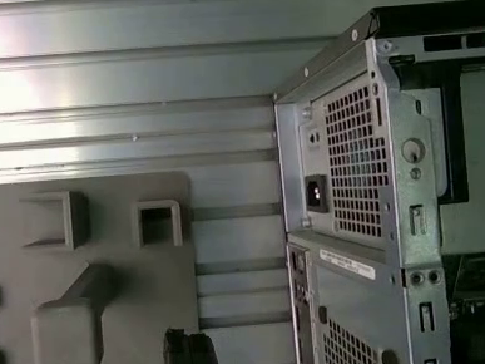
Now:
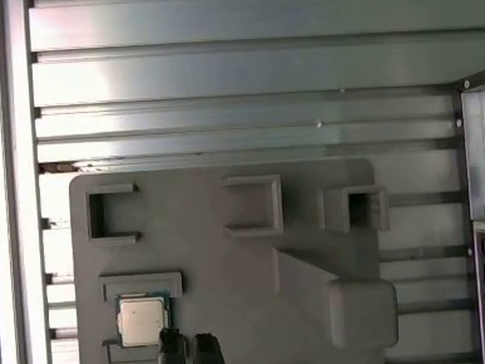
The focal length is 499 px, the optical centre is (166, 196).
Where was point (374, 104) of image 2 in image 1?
[190, 117]
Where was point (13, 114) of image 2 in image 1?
out of view
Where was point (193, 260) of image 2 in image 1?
[6, 275]
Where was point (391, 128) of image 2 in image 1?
[209, 141]
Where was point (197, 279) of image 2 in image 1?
[10, 293]
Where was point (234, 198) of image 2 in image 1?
[47, 213]
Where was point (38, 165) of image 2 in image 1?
out of view
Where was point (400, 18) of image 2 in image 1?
[216, 30]
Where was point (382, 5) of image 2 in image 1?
[198, 17]
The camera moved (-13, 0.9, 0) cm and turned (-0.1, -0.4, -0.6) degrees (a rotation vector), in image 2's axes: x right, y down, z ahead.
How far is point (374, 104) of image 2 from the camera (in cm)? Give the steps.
Match in image 1: (190, 117)
Lens distortion: small
With the camera's turn undone = (190, 117) rotated by (0.1, 0.4, 0.6) degrees = (194, 116)
Disparity in x = 194 - 374 = -180 px
Pixels from centre = 194 - 166 = 28 px
Depth = (focal length * move right - pixels from centre * move ahead) / disparity = (499 * (-13) - 28 * 0) / (-180) = (-6487 - 0) / (-180) = -6487 / (-180) = 36.0 cm
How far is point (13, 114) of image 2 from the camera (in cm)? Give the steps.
Match in image 1: out of view, so can't triangulate
Depth by eye ≈ 36.1 cm
